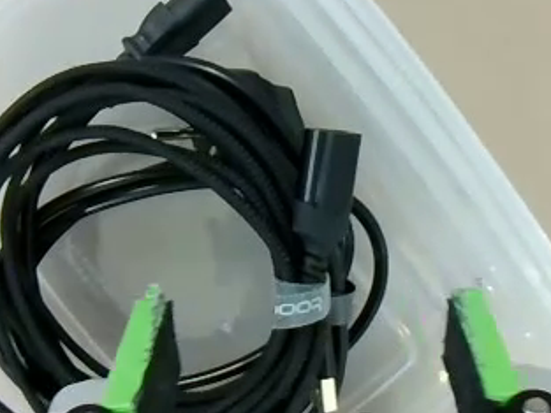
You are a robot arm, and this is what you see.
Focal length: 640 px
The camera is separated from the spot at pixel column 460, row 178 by 163 mm.
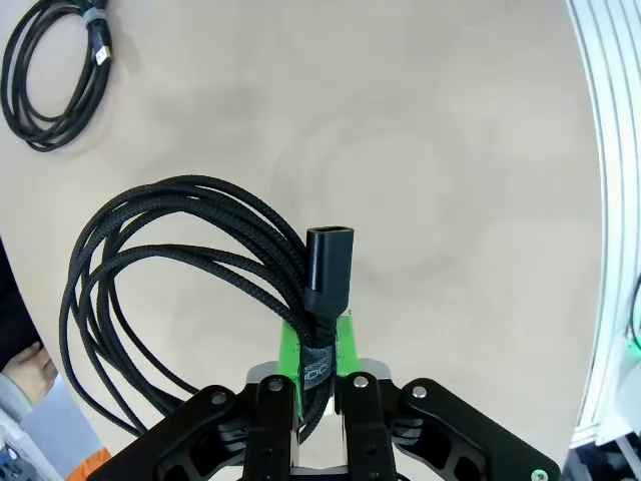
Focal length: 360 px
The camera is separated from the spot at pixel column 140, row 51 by 230 mm.
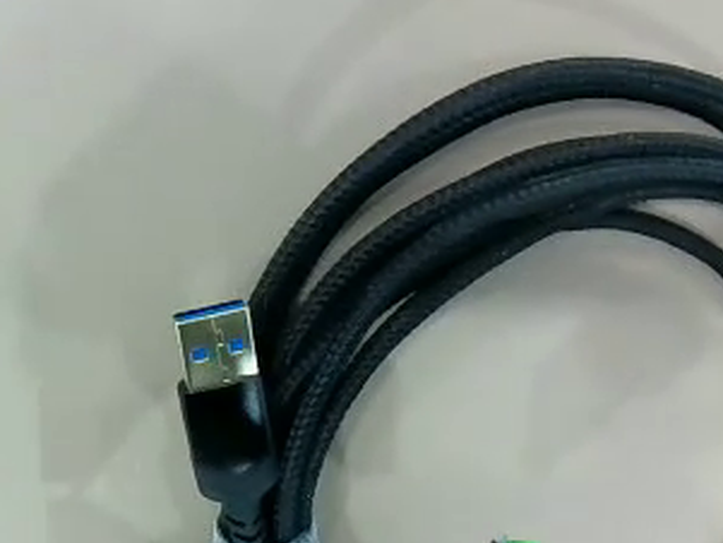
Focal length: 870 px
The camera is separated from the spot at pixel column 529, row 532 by 173 mm.
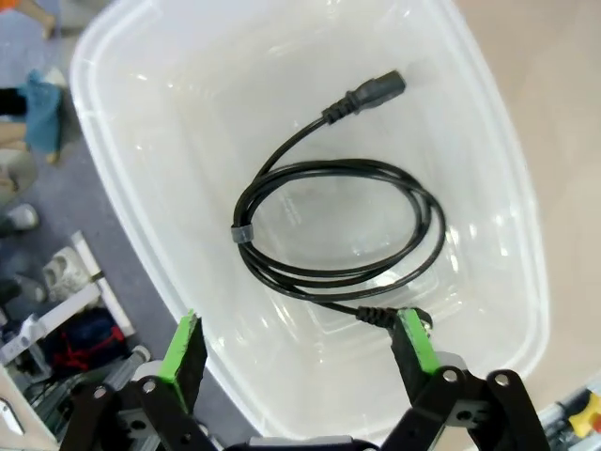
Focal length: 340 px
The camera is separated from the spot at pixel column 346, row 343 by 302 mm.
